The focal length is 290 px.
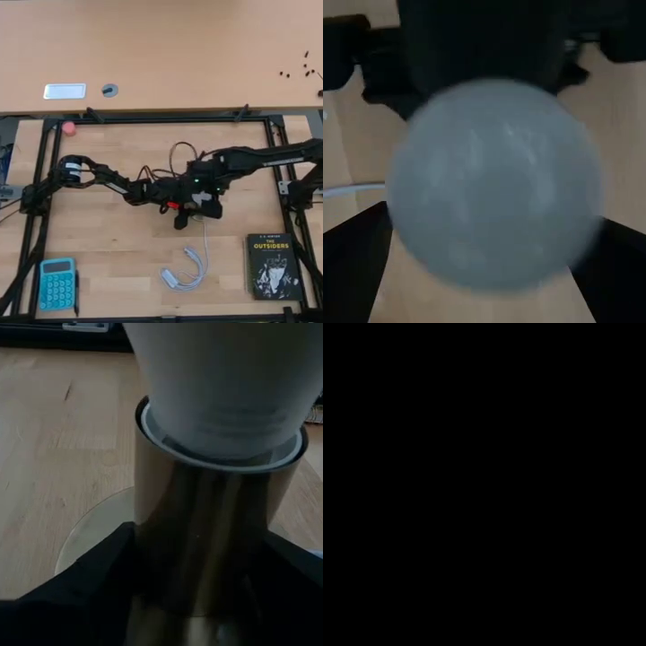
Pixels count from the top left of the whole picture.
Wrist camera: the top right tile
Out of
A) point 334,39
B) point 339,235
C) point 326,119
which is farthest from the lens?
point 326,119

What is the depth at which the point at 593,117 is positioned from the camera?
0.709 feet

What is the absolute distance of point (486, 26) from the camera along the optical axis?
7.4cm

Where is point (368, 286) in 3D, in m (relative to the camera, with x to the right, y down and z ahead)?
(-0.032, 0.035, 0.077)

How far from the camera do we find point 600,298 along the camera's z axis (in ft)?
0.28

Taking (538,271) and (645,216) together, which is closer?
(538,271)

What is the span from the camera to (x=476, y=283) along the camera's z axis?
0.260 feet

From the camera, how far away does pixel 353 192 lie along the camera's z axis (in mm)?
223

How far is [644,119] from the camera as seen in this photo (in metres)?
0.22

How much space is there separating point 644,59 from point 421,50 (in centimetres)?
11.5

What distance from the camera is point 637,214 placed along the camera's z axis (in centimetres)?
22.9

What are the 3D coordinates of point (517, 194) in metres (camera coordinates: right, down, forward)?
(0.008, 0.008, 0.076)

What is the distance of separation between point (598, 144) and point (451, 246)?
17.0cm

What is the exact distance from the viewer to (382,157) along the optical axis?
219 millimetres

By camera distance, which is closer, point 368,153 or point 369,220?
point 369,220

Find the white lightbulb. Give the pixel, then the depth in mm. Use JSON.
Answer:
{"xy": [494, 183], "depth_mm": 75}

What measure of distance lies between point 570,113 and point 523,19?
0.15m

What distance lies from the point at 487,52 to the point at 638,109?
0.17 metres
